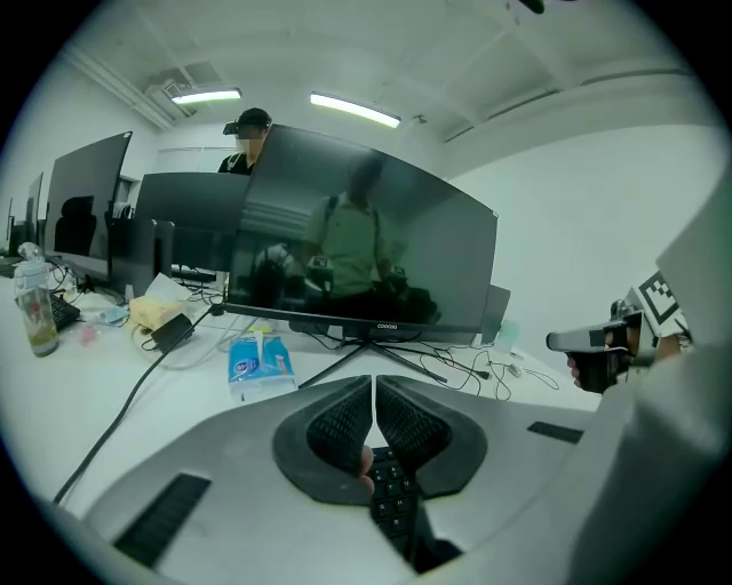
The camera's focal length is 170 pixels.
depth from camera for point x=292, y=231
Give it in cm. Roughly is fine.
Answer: 27 cm
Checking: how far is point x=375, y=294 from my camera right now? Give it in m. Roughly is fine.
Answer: 0.33 m
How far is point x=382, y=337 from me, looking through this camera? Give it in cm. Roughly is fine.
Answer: 49 cm
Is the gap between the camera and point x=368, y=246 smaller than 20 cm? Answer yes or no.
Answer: no
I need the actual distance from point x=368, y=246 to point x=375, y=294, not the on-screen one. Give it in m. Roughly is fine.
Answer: 0.09 m
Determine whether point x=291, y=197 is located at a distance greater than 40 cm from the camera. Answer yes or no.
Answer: no
